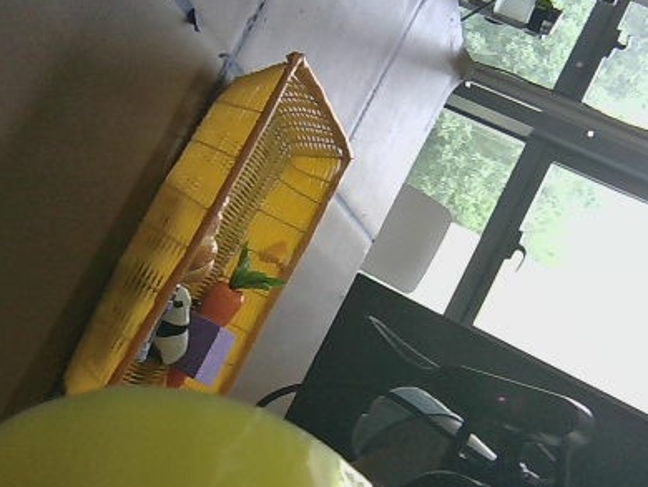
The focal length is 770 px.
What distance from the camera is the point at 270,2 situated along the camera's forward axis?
810 millimetres

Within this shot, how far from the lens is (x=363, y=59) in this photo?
1.097 meters

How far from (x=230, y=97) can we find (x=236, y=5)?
0.090 m

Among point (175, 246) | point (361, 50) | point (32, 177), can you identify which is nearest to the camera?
point (32, 177)

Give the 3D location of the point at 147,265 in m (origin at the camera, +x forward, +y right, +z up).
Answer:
(0.700, -0.159, -0.020)

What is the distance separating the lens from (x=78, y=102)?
635mm

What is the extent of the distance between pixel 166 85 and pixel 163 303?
21.9cm

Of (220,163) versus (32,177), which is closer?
(32,177)

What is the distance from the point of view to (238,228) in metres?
0.895

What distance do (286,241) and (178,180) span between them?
0.211 m

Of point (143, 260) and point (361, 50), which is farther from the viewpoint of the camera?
point (361, 50)

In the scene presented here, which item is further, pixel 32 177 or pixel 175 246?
pixel 175 246

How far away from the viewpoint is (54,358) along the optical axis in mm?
749

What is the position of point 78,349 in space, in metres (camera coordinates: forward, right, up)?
(0.726, -0.229, -0.100)

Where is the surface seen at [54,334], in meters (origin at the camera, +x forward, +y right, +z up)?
(0.734, -0.255, -0.086)

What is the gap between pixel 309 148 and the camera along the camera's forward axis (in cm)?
91.3

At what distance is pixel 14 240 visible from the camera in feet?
2.063

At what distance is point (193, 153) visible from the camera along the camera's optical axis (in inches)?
29.41

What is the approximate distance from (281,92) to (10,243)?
275 millimetres

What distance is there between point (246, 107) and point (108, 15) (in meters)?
0.160

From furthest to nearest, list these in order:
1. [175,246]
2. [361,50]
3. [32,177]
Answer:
[361,50], [175,246], [32,177]

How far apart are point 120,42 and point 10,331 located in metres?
0.265

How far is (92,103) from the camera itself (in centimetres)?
65.0
